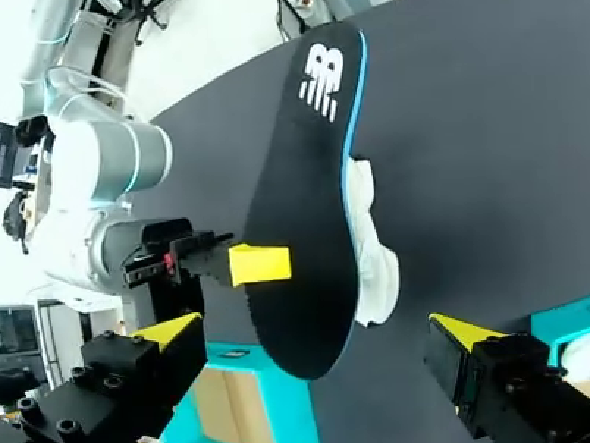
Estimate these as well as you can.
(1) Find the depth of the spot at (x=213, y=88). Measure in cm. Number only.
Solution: 74.3
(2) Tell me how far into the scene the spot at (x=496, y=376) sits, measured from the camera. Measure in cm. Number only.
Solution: 5.1
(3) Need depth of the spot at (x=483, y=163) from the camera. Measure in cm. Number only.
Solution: 42.9
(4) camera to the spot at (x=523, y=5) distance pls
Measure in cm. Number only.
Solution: 37.3
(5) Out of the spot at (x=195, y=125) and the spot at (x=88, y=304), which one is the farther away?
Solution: spot at (x=88, y=304)
